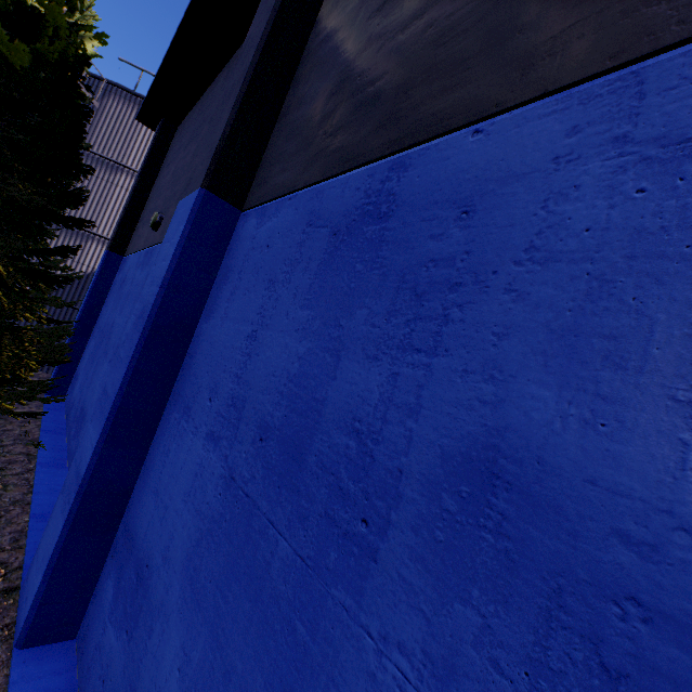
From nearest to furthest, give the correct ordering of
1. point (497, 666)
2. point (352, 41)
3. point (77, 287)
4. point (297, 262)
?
1. point (497, 666)
2. point (297, 262)
3. point (352, 41)
4. point (77, 287)

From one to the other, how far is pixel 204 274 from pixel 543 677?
413 centimetres

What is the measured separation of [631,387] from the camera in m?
1.02

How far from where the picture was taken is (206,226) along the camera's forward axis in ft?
12.9

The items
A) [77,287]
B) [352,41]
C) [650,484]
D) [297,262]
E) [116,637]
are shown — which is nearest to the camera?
[650,484]

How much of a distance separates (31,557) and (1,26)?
29.6 ft

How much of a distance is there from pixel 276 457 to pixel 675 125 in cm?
233

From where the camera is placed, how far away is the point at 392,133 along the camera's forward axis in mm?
2355

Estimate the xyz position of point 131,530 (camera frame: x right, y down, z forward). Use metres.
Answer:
(-2.18, 1.87, 3.52)

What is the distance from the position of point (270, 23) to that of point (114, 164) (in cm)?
1398

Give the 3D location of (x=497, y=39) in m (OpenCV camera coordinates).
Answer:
(0.83, -1.68, 1.90)

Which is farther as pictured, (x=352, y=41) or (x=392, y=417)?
(x=352, y=41)

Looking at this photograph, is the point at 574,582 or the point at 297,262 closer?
the point at 574,582

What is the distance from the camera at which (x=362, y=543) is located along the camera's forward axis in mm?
1524

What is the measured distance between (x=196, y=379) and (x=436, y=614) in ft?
9.89

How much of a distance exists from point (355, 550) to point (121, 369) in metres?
3.49

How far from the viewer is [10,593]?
4.01 metres

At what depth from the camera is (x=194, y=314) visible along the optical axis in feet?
13.1

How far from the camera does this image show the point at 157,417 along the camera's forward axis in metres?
3.90

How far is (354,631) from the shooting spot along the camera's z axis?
1.42 meters

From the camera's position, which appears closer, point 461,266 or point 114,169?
point 461,266

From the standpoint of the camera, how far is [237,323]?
3.23 meters

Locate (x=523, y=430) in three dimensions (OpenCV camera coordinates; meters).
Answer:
(0.61, 0.29, 1.20)
